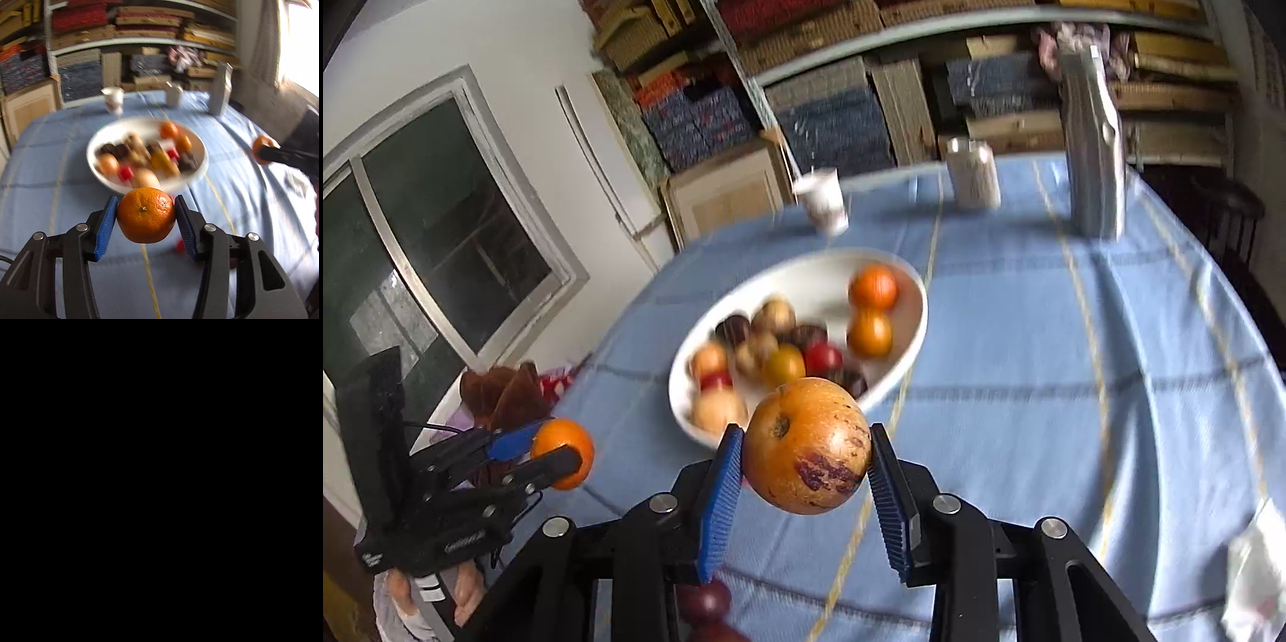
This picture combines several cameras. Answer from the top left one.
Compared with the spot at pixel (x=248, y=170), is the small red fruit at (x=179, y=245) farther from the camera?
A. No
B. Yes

A

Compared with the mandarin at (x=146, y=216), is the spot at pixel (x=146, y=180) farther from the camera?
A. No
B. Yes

B

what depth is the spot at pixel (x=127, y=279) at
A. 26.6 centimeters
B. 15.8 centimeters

B

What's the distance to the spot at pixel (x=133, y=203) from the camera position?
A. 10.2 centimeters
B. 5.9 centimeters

A

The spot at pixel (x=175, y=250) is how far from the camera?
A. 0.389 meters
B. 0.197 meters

B

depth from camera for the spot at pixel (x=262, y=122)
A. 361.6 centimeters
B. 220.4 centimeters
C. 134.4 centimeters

C

